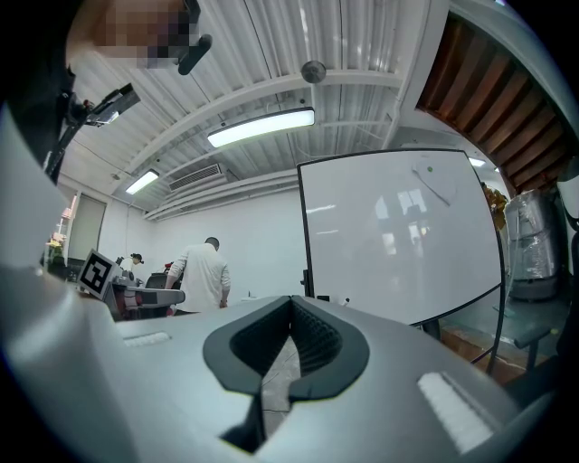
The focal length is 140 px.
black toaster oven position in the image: black toaster oven not visible
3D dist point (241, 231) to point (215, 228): 0.7 meters
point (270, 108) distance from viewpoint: 1.3 meters
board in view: yes
